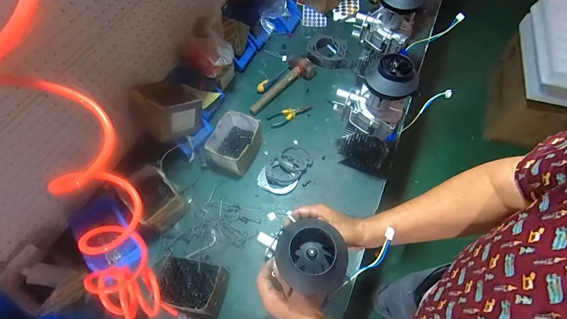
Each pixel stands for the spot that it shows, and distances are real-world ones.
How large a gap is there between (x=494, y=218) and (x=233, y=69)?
874mm

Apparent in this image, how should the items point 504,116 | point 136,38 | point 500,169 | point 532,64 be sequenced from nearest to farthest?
point 500,169 < point 136,38 < point 532,64 < point 504,116

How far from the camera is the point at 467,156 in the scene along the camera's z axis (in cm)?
173.8

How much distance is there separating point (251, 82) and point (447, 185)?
2.480 feet

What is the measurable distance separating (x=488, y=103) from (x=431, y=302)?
5.082 feet

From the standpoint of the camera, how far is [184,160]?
2.818 feet

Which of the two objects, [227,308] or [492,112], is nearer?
[227,308]

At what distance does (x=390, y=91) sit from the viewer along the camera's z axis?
56.5 centimetres

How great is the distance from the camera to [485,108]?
1.536m

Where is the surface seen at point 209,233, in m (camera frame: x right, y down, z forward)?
(-0.195, 0.195, 0.750)

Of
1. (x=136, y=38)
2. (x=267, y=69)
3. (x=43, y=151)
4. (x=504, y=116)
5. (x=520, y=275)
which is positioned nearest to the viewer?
(x=520, y=275)

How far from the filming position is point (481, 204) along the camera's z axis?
0.396m

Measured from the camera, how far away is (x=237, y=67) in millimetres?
1009

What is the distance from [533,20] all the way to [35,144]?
1807mm

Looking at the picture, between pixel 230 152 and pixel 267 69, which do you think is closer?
pixel 230 152

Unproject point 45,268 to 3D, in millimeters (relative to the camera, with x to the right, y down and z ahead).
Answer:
(-569, 262, 680)

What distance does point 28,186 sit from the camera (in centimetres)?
64.4

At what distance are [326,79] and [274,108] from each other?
0.745 feet

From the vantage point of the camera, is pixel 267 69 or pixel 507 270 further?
pixel 267 69

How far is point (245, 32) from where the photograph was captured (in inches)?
38.73

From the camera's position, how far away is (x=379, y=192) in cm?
79.7

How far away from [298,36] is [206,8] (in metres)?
0.353

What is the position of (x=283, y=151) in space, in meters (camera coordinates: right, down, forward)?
(-0.001, -0.025, 0.865)
